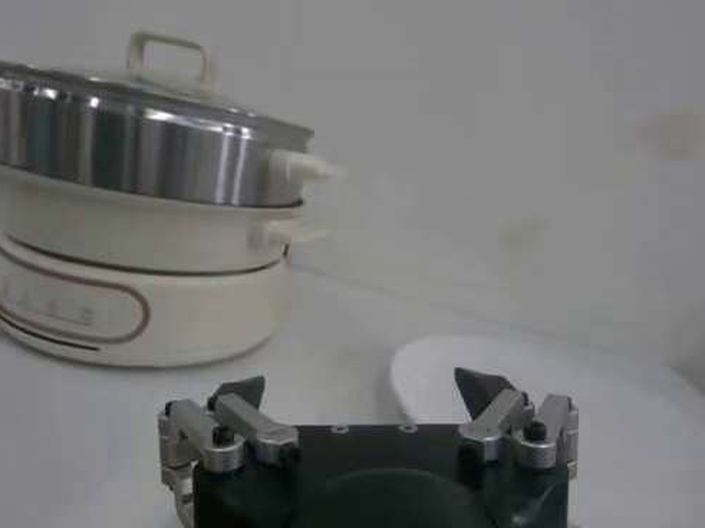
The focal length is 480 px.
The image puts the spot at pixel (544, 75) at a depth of 67 cm.
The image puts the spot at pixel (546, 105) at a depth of 68 cm.
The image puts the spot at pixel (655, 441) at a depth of 44 cm.
